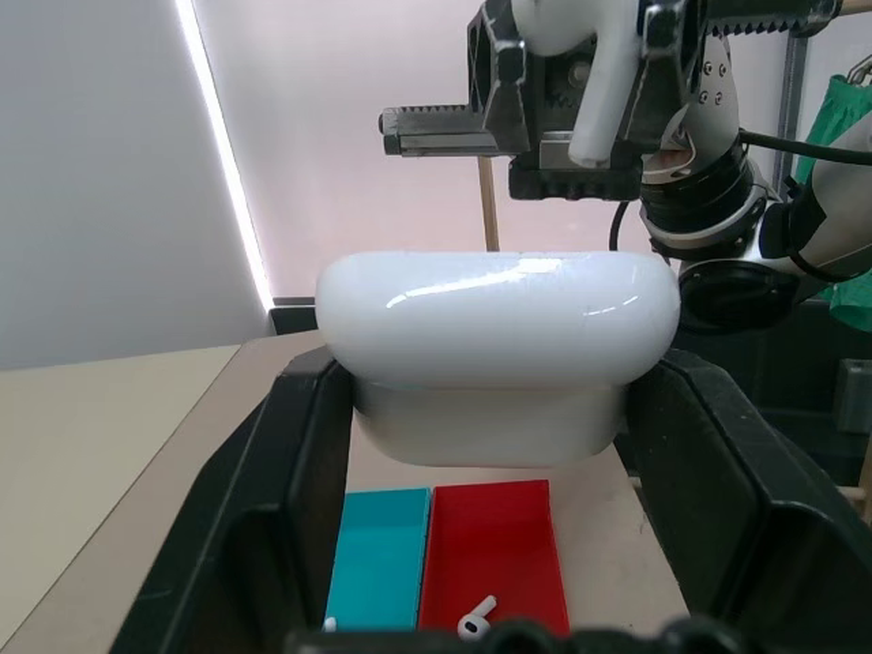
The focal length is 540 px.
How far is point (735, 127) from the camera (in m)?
0.266
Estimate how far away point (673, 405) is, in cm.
7.7
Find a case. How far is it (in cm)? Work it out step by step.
Location: (497, 346)
Opposite edges: (337, 360), (658, 360)
Apparent size = 658 - 337 = 321 px
Physical size ≈ 4.8 cm
Distance = focal length · physical size / apparent size = 540 · 4.8 / 321 = 8.1 cm
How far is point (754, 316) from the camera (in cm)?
33.4
